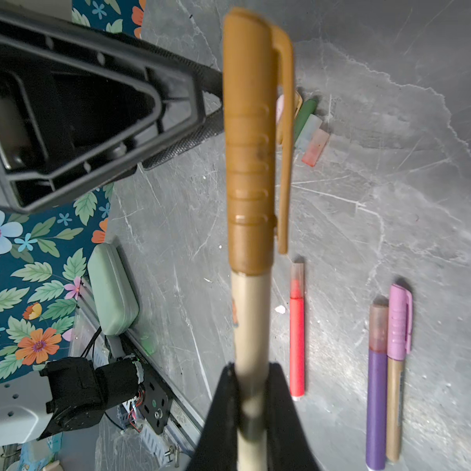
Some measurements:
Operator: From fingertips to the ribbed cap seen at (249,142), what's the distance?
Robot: Approximately 76 mm.
